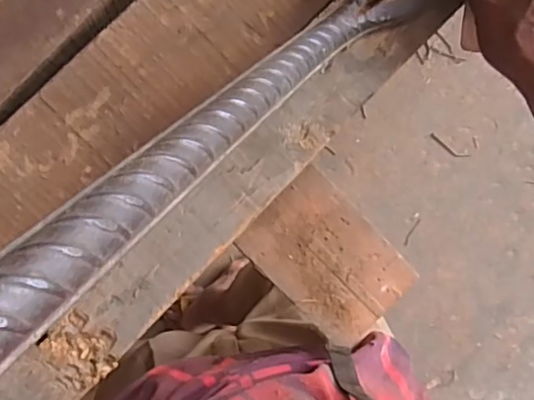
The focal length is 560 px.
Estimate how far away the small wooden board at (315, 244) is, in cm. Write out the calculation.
Opposite edges: (263, 210), (379, 324)
True size ≈ 16.1 cm
Apparent size = √((379 - 263)² + (324 - 210)²) = 163 px
Depth = focal length × true size / apparent size = 560 × 16.1 / 163 = 55.3 cm
